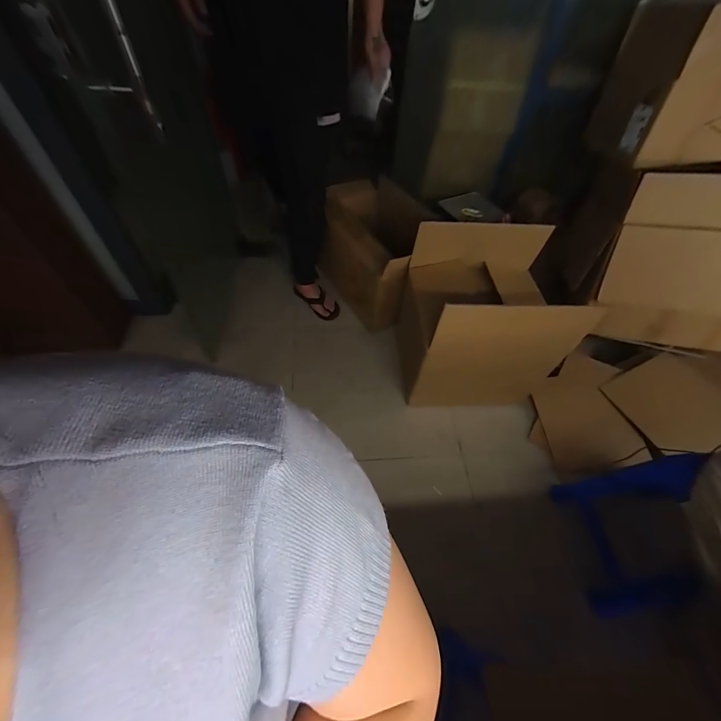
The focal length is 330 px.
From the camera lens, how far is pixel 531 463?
1138 mm

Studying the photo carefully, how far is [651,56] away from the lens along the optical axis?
3.772 feet

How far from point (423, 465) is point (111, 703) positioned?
1063 millimetres

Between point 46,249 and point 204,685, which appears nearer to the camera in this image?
point 204,685

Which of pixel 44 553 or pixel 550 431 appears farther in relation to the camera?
pixel 550 431

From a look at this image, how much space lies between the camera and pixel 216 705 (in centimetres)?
13.0

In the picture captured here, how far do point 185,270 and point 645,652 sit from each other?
154.4cm

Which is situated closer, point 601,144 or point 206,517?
point 206,517

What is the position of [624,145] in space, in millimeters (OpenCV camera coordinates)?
(950, -772, 1202)

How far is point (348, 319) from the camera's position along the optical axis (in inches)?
56.29

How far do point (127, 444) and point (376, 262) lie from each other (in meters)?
1.209

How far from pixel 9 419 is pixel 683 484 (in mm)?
1065

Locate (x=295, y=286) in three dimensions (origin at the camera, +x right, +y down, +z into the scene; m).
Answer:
(-0.284, -0.324, 1.471)

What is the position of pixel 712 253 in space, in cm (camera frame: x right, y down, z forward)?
(110.6, -33.7, 105.0)

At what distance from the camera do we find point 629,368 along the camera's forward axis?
4.228 ft

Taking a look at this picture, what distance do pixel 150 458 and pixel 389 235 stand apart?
170.9cm

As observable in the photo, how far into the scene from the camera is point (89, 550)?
0.117 m

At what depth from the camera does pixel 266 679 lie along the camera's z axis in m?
0.143

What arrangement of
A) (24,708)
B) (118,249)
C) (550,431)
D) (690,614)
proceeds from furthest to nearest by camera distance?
(550,431) > (118,249) > (690,614) > (24,708)

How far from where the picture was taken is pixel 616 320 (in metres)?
1.251

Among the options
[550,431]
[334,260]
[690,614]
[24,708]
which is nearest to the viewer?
[24,708]

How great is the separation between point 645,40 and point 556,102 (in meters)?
0.276

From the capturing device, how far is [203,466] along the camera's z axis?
0.131 m
